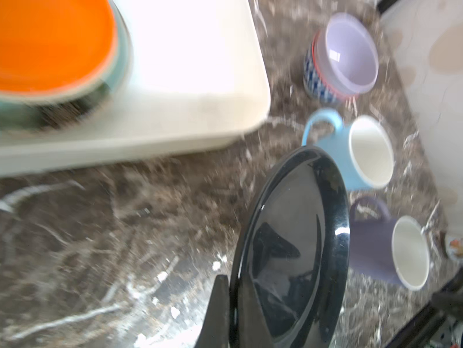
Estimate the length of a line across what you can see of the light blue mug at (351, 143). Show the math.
Physical span ≈ 12.2 cm
Endpoints: (317, 110), (389, 181)
Apparent span = √((389 - 317)² + (181 - 110)²) = 101 px
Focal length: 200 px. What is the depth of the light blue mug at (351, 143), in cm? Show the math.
Distance from the camera = focal length · physical span / apparent span = 200 · 12.2 / 101 = 24.2 cm
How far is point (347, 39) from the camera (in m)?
0.332
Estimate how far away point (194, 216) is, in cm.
24.4
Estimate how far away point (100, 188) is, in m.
0.210
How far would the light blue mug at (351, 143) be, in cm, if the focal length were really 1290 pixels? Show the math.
Distance from the camera = focal length · physical span / apparent span = 1290 · 12.2 / 101 = 155.8 cm
